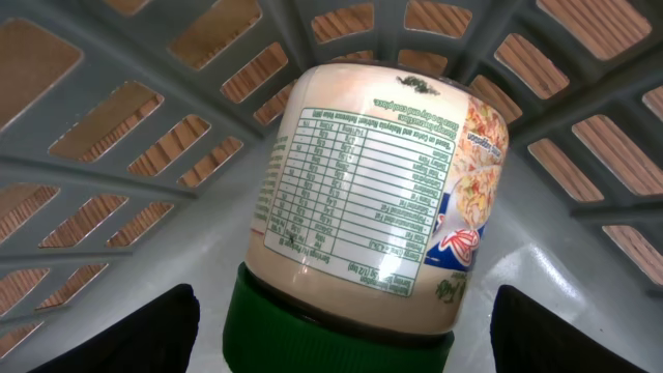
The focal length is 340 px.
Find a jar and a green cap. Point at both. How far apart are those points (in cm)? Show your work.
Jar: at (376, 200), depth ≈ 7.5 cm
Green cap: at (275, 342), depth ≈ 7.7 cm
Gap across the image ≈ 4.0 cm
Depth gap = 7.7 - 7.5 = 0.2 cm
Straight-line distance = √(gap across the image² + depth gap²) = √(4.0² + 0.2²) = 4.0 cm
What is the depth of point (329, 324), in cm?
7.5
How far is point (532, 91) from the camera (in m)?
0.10
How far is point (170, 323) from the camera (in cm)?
8.3
